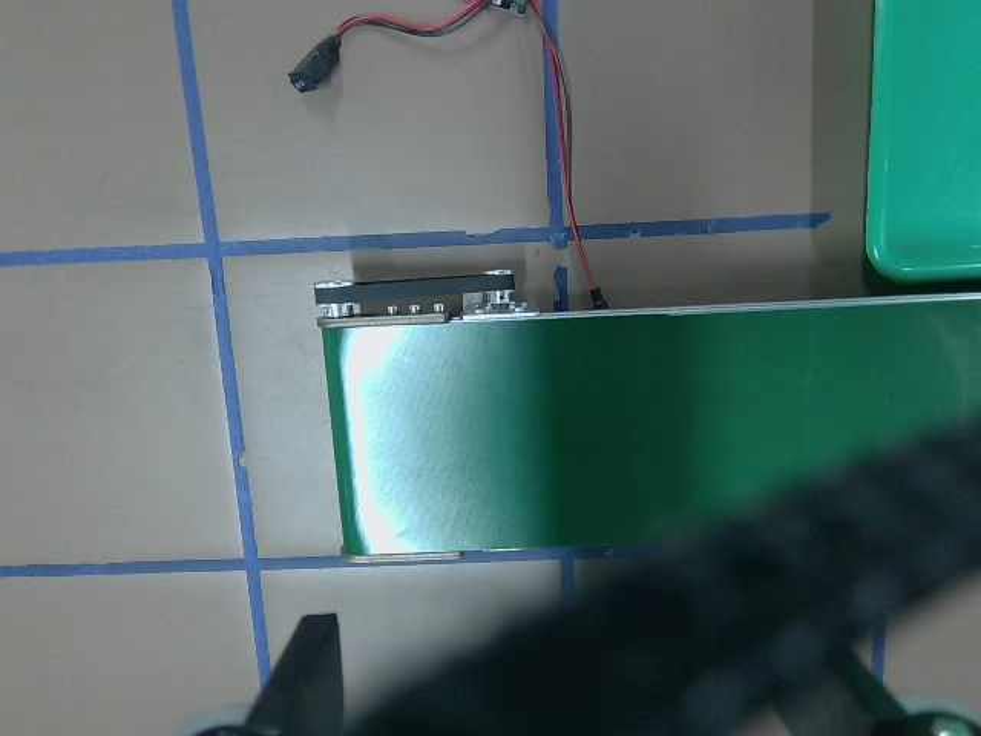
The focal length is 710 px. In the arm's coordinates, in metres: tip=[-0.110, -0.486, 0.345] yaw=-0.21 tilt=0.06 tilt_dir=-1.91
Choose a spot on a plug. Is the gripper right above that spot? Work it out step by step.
Plug: at (318, 65)
Where the gripper would land: (521, 385)
Offset right in the image ≈ -0.125 m
Offset up in the image ≈ 0.200 m
Image right, in the arm's axes = (cos(yaw), sin(yaw)) = (cos(-0.21), sin(-0.21)) = (0.978, -0.208)
Image up, in the arm's axes = (-sin(yaw), cos(yaw)) = (0.208, 0.978)
Move = offset right * image right + offset up * image up = -0.125 * (0.978, -0.208) + 0.200 * (0.208, 0.978) = (-0.081, 0.222) m
New position = tip + move = (-0.110, -0.486) + (-0.081, 0.222) = (-0.191, -0.264) m
Distance to move = sqrt((-0.081)^2 + 0.222^2) = 0.236 m
Lined up (within 0.02 m)? 0.236 >= 0.02, so no
